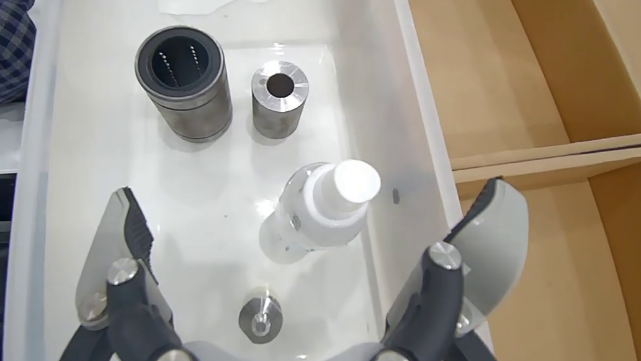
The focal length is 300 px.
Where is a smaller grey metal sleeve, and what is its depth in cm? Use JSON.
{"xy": [280, 99], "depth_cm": 19.4}
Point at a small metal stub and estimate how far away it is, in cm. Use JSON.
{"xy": [259, 320], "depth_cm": 16.1}
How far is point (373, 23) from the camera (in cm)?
19.5
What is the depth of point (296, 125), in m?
0.238
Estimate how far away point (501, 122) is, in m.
0.263
